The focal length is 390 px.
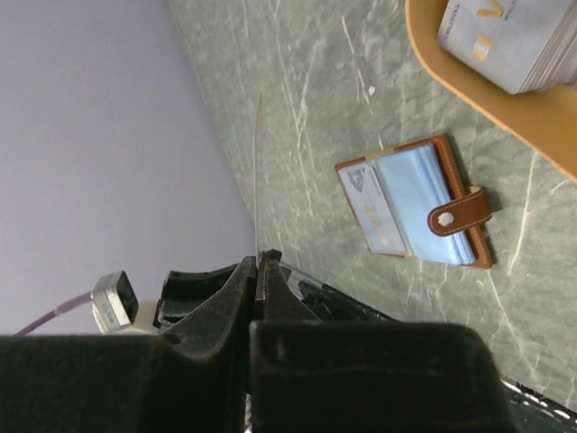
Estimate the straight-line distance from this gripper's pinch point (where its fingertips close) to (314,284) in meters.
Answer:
0.514

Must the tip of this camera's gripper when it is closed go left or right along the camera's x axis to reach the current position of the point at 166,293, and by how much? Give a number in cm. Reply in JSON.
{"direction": "left", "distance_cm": 11.5}

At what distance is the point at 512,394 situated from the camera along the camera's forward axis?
32.4 cm

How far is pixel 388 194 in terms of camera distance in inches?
13.63

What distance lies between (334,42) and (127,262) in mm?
597

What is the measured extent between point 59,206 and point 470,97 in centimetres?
71.9

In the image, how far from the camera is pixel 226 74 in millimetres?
598

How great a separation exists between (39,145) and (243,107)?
1.277ft

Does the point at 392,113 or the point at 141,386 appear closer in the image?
the point at 141,386

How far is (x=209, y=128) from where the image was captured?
0.799 m

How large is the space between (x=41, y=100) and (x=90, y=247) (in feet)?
0.909

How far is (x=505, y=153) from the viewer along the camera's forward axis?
24.1 cm

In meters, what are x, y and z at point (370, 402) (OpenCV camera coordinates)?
(0.006, 0.014, 0.030)

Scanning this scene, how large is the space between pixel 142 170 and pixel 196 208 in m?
0.129

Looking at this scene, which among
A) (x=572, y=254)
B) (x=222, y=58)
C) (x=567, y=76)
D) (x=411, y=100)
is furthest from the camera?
(x=222, y=58)

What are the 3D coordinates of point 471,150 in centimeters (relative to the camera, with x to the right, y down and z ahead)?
(12.1, -4.4, 26.1)

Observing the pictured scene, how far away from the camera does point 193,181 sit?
0.795m

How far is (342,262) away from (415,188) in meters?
0.235

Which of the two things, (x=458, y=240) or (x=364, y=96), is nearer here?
(x=458, y=240)

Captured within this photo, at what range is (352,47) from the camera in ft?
1.053

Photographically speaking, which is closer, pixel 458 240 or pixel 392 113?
pixel 458 240

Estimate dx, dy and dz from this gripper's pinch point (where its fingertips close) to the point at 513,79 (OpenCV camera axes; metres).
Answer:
(0.114, -0.081, 0.033)

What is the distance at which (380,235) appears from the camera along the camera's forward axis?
0.388 metres

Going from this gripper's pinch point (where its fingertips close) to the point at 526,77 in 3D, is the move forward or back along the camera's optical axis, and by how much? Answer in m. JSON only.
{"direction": "forward", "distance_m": 0.028}

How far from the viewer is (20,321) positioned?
2.256 ft

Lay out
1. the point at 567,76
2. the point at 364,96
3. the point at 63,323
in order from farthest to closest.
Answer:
the point at 63,323, the point at 364,96, the point at 567,76

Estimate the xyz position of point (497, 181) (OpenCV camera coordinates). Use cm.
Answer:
(13.5, -2.2, 25.5)
